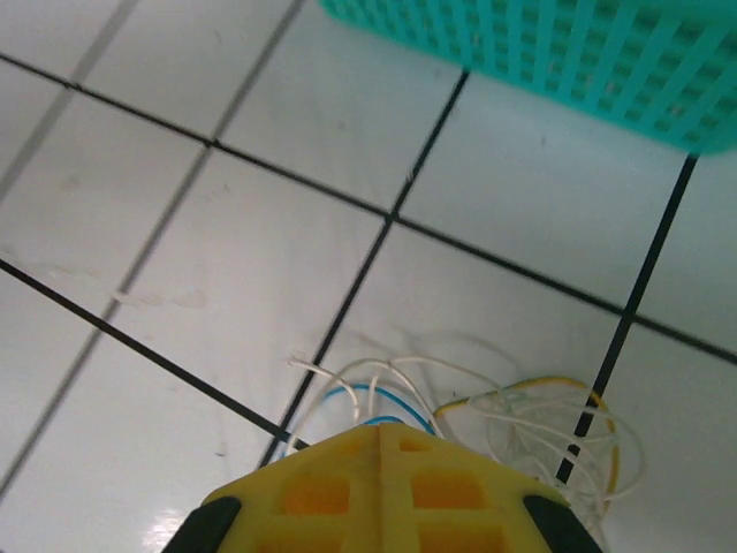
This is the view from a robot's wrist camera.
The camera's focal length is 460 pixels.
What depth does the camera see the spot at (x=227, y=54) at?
235 mm
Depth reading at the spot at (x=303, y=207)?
204 mm
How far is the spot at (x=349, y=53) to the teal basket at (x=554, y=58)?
104 mm
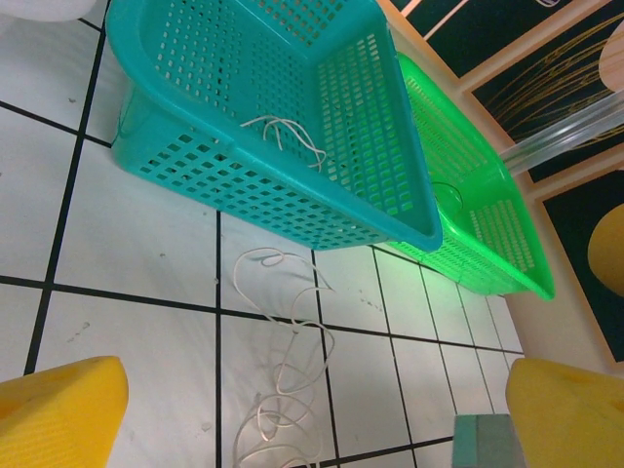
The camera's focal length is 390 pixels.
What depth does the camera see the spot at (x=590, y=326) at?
648 mm
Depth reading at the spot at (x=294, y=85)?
447 mm
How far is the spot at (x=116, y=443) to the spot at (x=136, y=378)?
31 mm
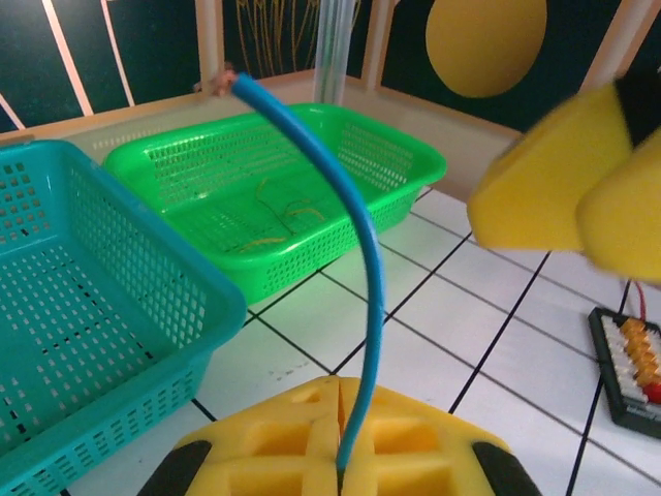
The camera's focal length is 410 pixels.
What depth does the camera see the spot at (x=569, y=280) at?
520 mm
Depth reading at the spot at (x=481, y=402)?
365 mm
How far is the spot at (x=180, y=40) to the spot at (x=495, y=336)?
529 mm
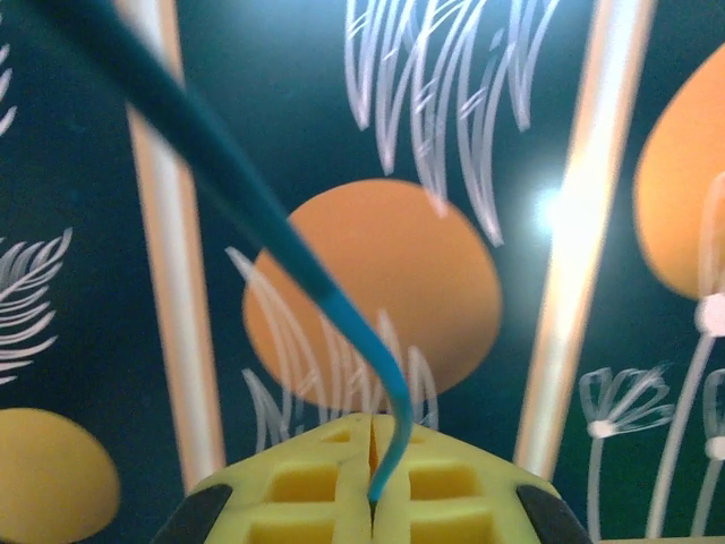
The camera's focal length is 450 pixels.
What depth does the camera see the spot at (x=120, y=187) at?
355 mm
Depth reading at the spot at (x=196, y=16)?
317 mm
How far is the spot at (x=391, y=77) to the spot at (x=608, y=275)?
263 mm
